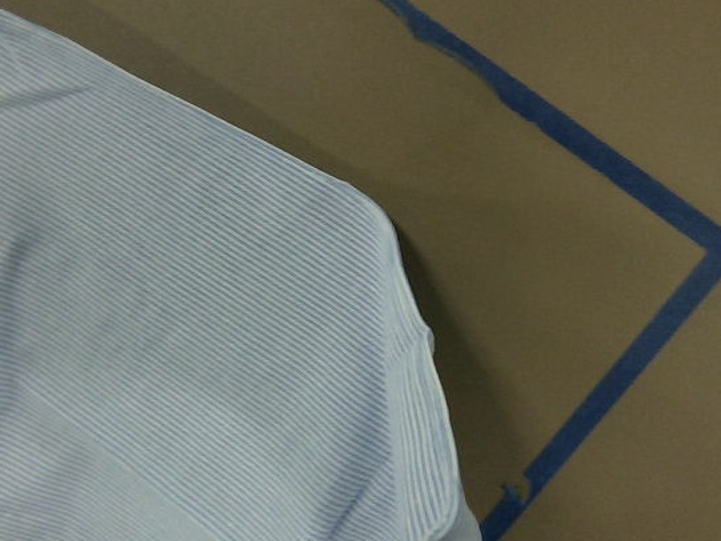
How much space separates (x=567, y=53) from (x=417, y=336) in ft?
0.39

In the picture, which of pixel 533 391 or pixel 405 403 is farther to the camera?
pixel 533 391

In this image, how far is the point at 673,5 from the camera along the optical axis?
0.22 metres

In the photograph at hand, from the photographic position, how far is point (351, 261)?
0.812 feet

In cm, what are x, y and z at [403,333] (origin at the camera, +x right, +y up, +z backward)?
(1.6, -2.4, -23.3)

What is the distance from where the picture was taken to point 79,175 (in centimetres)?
25.8

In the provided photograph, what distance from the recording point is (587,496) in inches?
9.76

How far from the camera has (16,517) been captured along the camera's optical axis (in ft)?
0.92

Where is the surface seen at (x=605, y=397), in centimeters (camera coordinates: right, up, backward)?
(9.7, -5.0, -24.2)

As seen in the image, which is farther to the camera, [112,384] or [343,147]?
[112,384]

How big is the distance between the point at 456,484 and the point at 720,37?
7.26 inches

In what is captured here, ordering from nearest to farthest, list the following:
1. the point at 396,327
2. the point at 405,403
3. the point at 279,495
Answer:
the point at 405,403, the point at 396,327, the point at 279,495

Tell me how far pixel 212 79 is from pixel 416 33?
84mm

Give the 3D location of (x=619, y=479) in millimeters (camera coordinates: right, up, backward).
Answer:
(103, -83, -245)

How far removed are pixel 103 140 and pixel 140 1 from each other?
0.06 meters

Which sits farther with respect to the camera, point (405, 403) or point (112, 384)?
point (112, 384)

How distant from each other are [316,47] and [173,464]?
0.18 meters

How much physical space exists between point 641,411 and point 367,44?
0.589 feet

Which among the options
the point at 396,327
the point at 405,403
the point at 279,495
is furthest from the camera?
the point at 279,495

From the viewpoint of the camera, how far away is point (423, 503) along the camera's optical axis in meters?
0.18

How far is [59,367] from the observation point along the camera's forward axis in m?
0.27

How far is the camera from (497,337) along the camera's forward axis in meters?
0.24

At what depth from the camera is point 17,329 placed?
0.898 feet
